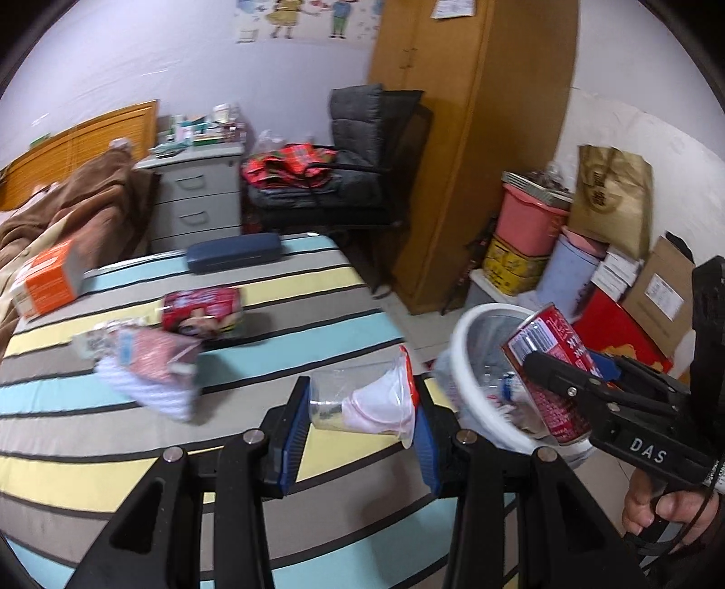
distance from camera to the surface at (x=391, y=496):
6.6 inches.
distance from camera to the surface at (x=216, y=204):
33.2 inches.
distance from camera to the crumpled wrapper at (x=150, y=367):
6.3 inches.
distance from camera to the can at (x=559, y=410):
5.0 inches.
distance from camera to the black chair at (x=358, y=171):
31.5 inches.
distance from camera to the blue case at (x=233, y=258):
13.6 inches.
